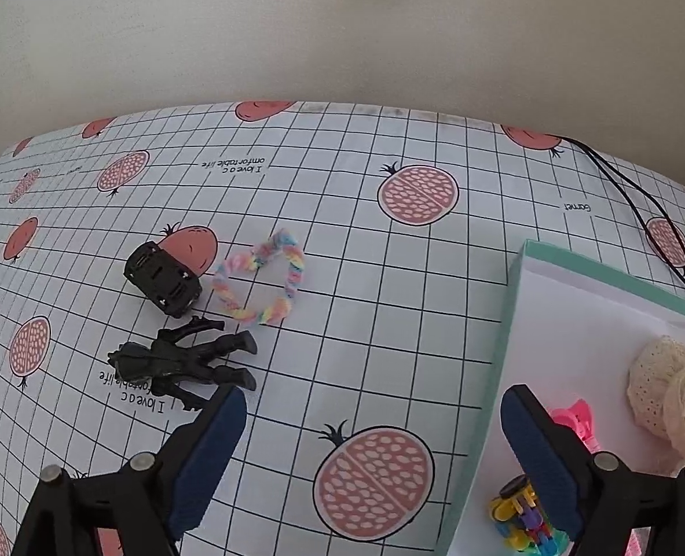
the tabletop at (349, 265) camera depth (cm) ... 25.4
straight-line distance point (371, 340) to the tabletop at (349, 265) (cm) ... 5.8
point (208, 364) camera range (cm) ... 21.9
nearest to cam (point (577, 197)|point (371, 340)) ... point (371, 340)
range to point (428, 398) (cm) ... 20.4
